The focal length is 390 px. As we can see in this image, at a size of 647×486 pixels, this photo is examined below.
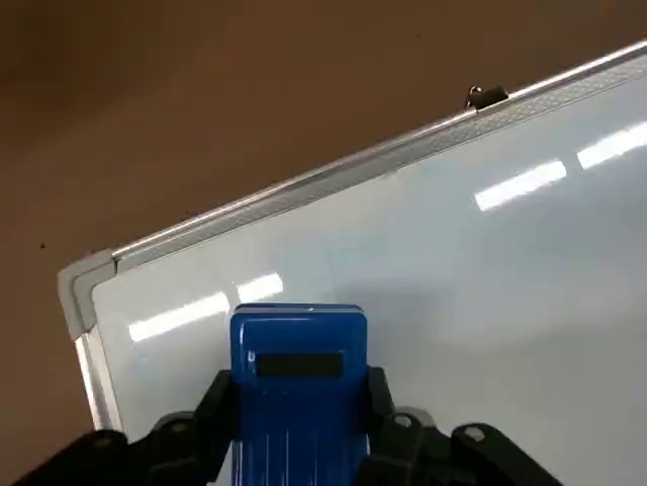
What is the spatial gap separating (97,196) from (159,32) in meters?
0.116

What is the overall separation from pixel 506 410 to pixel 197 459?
0.514ft

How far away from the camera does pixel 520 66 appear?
0.682 ft

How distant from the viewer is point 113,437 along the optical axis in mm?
102

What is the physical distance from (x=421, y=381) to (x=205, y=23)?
0.252m

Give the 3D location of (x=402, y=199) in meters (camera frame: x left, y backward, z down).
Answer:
(-0.041, -0.207, -0.024)

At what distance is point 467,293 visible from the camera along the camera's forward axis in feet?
0.649

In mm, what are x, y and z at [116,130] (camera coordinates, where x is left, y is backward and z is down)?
(139, -259, -76)

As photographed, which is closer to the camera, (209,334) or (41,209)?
(209,334)

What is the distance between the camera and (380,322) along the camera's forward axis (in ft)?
0.677

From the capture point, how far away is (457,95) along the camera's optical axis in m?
0.214

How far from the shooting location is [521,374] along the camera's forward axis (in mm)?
191

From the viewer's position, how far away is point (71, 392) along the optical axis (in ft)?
0.822

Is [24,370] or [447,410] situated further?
[24,370]

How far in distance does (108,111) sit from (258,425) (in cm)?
23.2

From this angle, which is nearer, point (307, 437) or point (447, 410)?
point (307, 437)

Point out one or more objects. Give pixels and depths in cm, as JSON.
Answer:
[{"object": "eraser", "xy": [299, 381], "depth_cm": 13.8}]

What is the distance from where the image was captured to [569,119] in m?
0.191
